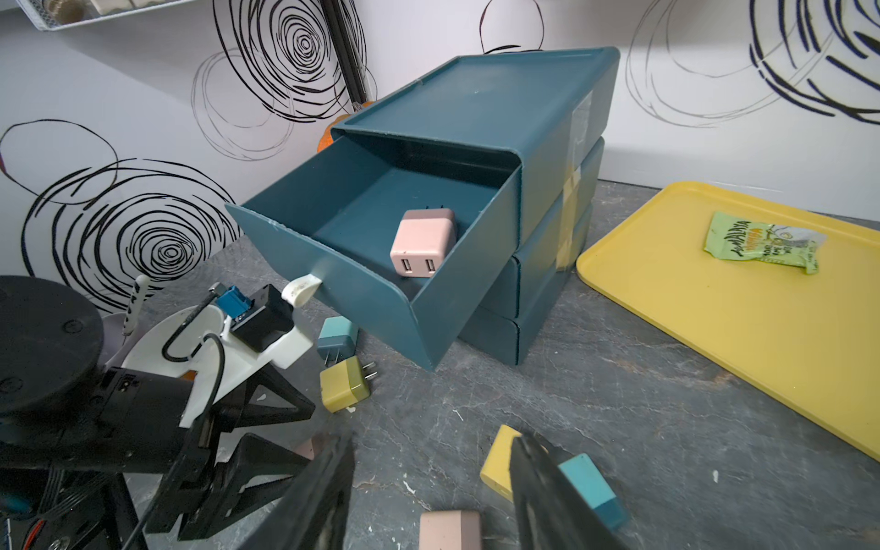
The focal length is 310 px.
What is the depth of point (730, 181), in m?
0.464
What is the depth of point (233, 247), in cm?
61.6
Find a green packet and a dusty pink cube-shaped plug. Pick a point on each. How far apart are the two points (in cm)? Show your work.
Green packet: at (738, 239), depth ≈ 38.1 cm
Dusty pink cube-shaped plug: at (423, 245), depth ≈ 21.2 cm
Difference across the image ≈ 38.8 cm
Depth difference = 38.1 - 21.2 = 16.9 cm
Total distance = √(difference across the image² + depth difference²) = √(38.8² + 16.9²) = 42.3 cm
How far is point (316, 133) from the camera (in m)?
0.772
